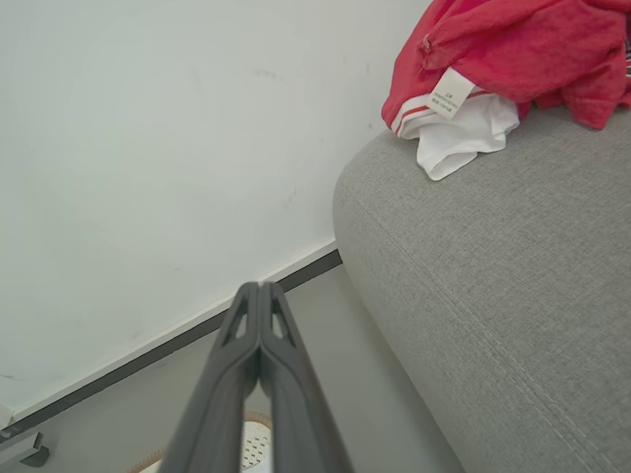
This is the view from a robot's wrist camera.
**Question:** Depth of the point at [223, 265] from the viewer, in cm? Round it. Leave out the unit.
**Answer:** 76

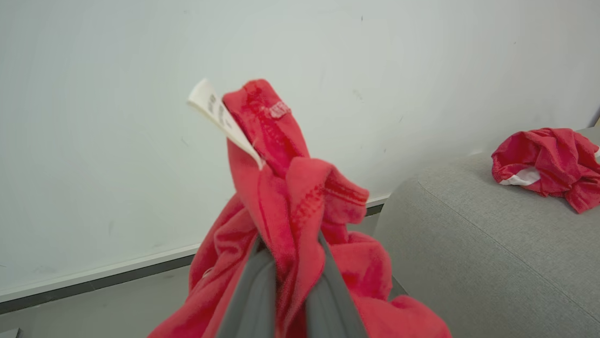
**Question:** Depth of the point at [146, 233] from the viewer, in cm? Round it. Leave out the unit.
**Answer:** 64

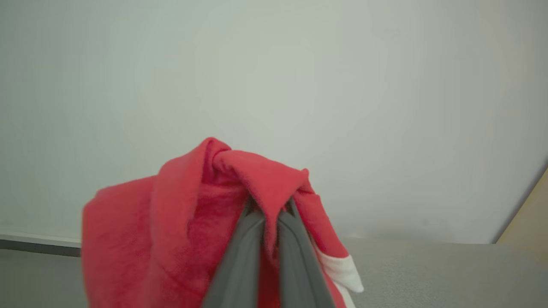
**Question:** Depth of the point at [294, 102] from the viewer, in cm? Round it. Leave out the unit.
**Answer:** 55

